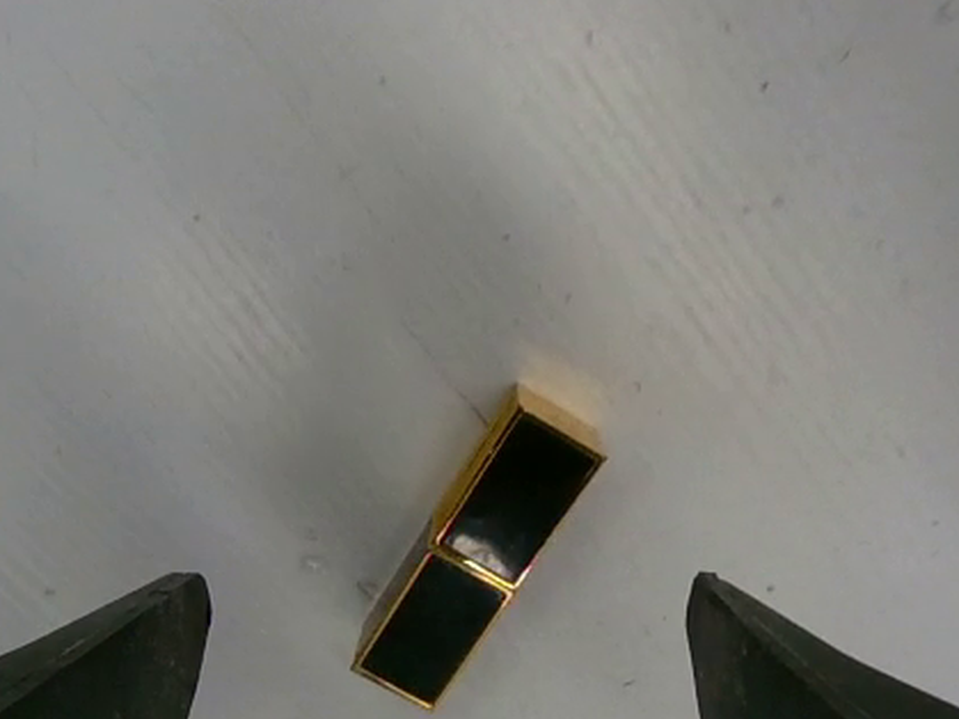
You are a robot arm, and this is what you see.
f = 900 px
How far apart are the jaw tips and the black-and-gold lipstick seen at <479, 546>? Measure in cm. I'd put it at 4.8 cm.
